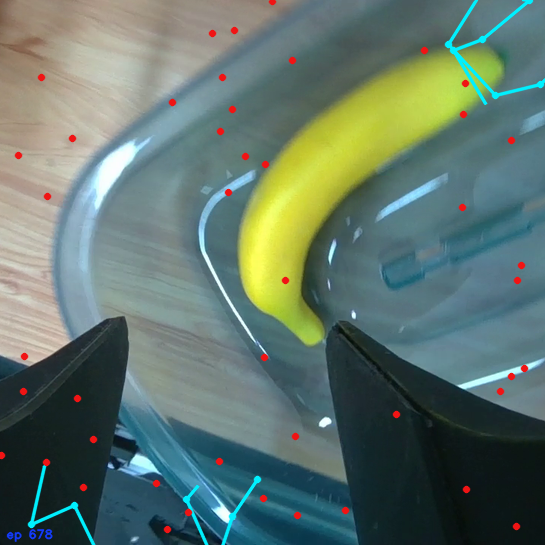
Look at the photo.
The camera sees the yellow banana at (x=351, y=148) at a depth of eight inches.
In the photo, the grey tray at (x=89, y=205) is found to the left of the gripper.
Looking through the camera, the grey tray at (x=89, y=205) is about eight inches away.
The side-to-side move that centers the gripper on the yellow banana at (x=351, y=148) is two inches right.
